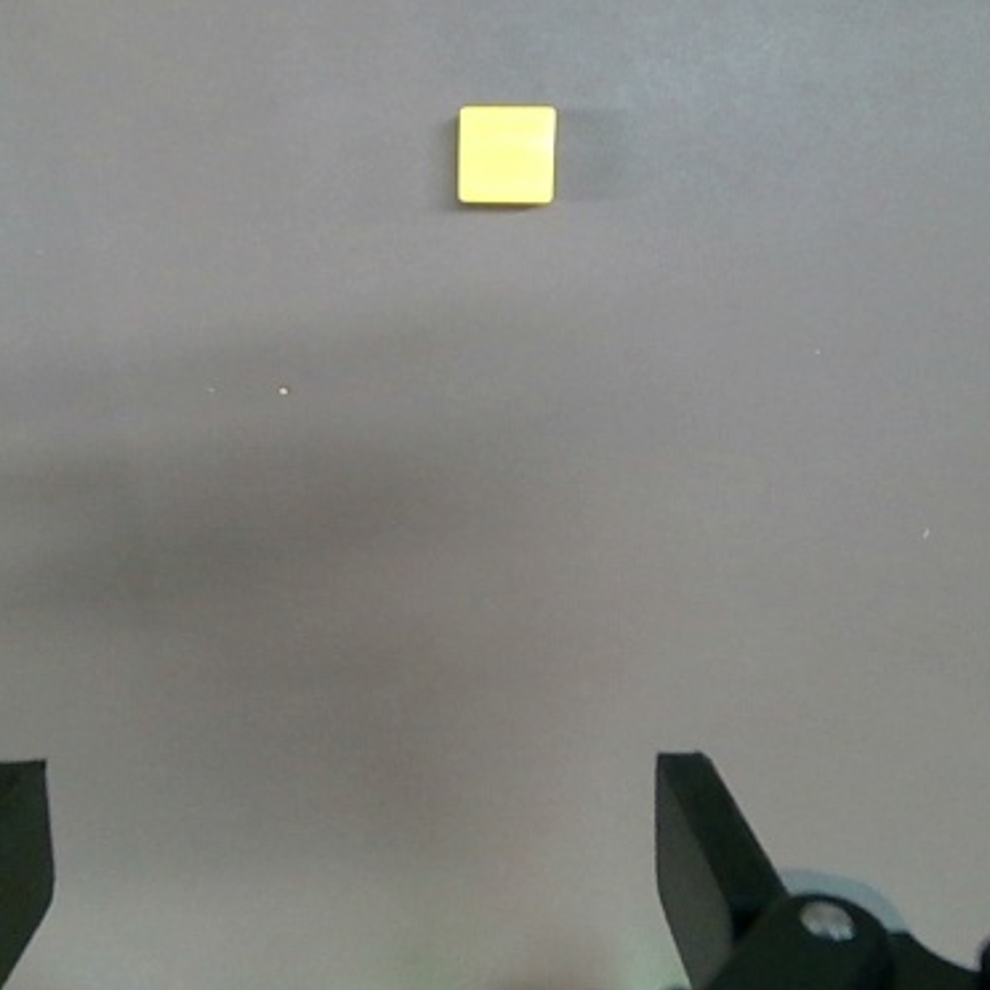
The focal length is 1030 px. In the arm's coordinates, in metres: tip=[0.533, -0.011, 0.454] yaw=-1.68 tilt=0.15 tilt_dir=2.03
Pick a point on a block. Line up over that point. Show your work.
Block: at (506, 155)
Going straight down, the gripper lands at: (492, 350)
Gap right in the picture ~ 0.009 m
Gap up in the picture ~ 0.111 m
Picture right, in the arm's axes = (cos(yaw), sin(yaw)) = (cos(-1.68), sin(-1.68)) = (-0.109, -0.994)
Picture up, in the arm's axes = (-sin(yaw), cos(yaw)) = (0.994, -0.109)
Move = gap right * picture right + gap up * picture up = 0.009 * (-0.109, -0.994) + 0.111 * (0.994, -0.109) = (0.109, -0.021) m
New position = tip + move = (0.533, -0.011) + (0.109, -0.021) = (0.642, -0.032) m
Distance to move = sqrt(0.109**2 + (-0.021)**2) = 0.111 m
Lined up already (within 0.02 m)? 0.111 >= 0.02, so no
